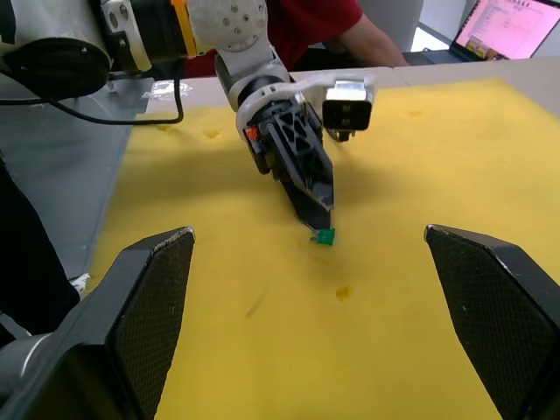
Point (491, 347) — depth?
About 7.3 cm
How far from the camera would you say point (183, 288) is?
About 9.3 cm
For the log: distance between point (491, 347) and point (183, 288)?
About 7.5 cm
